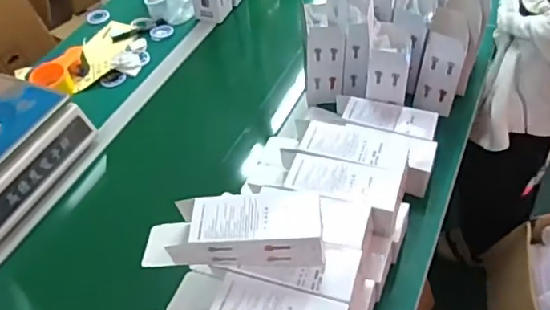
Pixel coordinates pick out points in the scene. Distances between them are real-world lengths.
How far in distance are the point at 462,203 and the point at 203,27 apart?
0.899 metres

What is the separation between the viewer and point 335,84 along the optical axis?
3.514 ft

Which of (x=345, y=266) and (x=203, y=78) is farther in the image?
(x=203, y=78)

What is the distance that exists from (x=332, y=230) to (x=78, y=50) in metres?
0.779

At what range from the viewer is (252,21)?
1541 millimetres

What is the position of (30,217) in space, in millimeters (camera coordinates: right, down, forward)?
(-436, 110, 959)

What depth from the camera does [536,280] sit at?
3.883 feet

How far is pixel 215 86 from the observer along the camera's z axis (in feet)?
4.734

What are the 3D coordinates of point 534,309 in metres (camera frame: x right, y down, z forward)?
(0.536, 0.318, 1.139)

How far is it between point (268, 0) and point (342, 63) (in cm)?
74.4

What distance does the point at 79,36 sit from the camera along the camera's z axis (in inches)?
53.42

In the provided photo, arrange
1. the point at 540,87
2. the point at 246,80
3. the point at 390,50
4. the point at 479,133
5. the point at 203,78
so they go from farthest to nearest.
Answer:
the point at 246,80 → the point at 203,78 → the point at 479,133 → the point at 540,87 → the point at 390,50

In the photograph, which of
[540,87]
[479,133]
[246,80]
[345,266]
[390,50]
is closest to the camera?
[345,266]

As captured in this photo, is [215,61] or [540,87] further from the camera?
[215,61]

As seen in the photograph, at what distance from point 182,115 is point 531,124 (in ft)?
2.649

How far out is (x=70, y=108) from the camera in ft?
3.315

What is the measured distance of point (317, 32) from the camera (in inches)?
39.33

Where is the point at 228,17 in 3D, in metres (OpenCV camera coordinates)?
(-0.119, -0.354, 1.367)

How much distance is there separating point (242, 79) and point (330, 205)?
2.806ft

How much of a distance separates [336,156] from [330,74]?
285mm

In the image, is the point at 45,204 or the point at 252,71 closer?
the point at 45,204

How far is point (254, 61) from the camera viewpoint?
1624 millimetres

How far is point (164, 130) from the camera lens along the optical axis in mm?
1351
